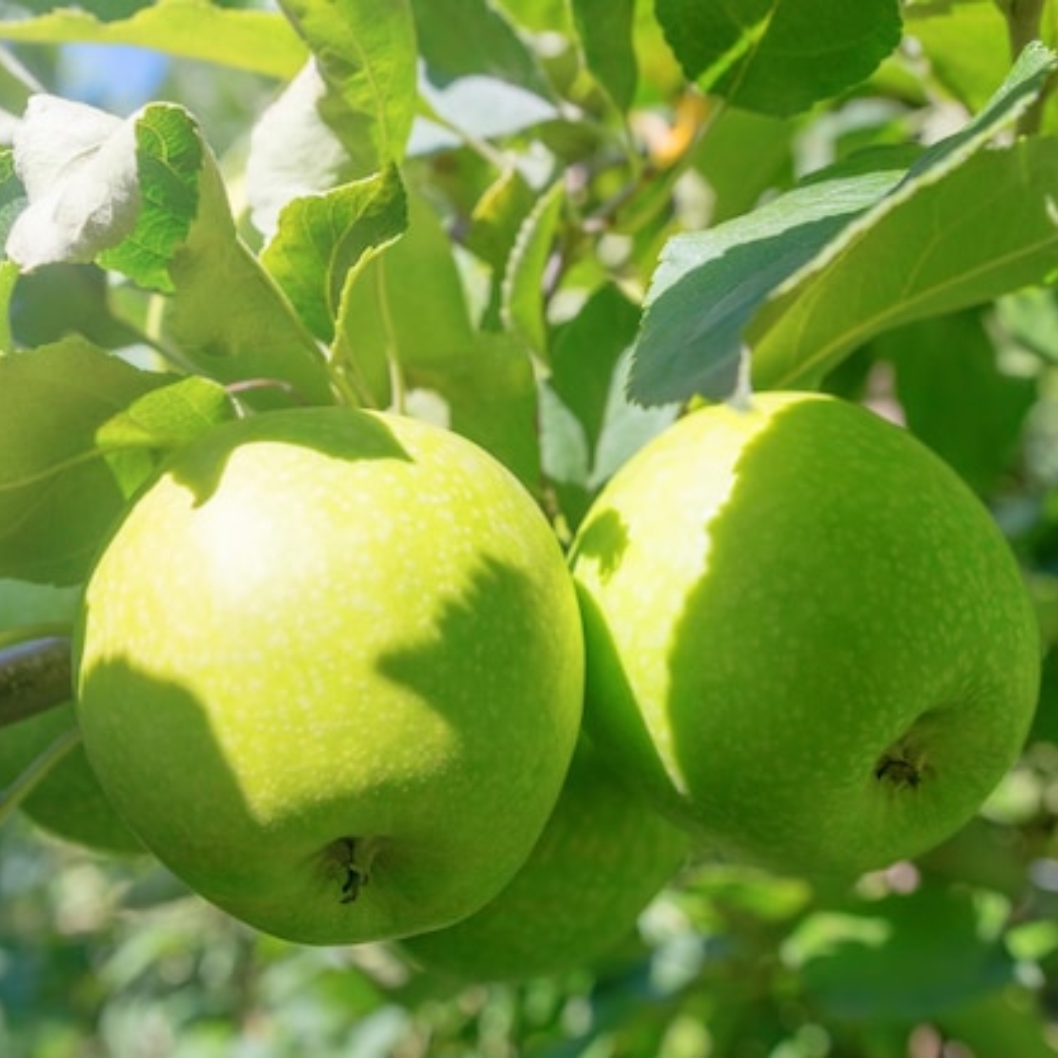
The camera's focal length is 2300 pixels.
Euclidean distance the sunlit leaf near x=808, y=267 to the green apple near x=336, y=673:
8.7 centimetres
the point at x=714, y=513 depth beyond the sunlit leaf near x=808, y=267:
5.8 centimetres
nearer item, the green leaf near x=988, y=257 vs the green apple near x=336, y=673:
the green apple
